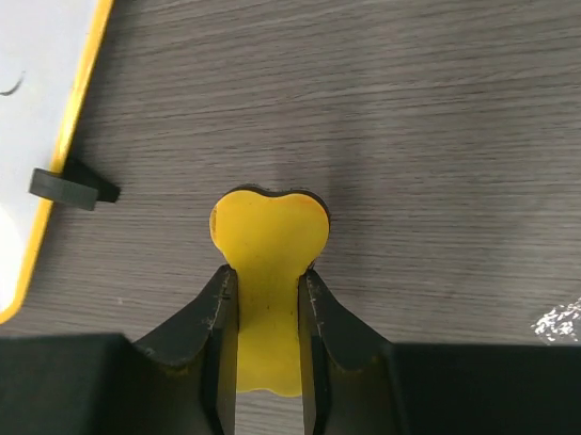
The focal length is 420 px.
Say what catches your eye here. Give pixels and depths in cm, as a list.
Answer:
- yellow eraser (268,284): 13.2 cm
- black clip (69,184): 20.3 cm

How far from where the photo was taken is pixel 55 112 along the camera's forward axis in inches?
7.87

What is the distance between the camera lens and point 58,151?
205mm

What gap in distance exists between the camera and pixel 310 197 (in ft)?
0.423

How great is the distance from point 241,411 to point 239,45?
18.4 cm

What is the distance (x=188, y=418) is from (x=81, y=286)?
21.1 cm

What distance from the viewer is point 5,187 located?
0.680 feet

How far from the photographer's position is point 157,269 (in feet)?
0.738

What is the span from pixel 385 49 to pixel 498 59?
44 mm

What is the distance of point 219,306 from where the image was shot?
4.06 inches

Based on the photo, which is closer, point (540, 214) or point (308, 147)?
point (540, 214)

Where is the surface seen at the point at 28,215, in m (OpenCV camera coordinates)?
(-0.137, -0.001, 0.212)

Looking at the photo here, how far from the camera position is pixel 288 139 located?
19.5cm

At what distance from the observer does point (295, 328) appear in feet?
0.440

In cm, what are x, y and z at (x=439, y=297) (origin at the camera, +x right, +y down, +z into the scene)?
(6.3, 3.4, 17.9)

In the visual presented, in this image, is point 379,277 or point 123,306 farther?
point 123,306

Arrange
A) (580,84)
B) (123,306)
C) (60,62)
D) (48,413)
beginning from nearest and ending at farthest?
(48,413)
(580,84)
(60,62)
(123,306)

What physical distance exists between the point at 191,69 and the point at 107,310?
14.4 cm
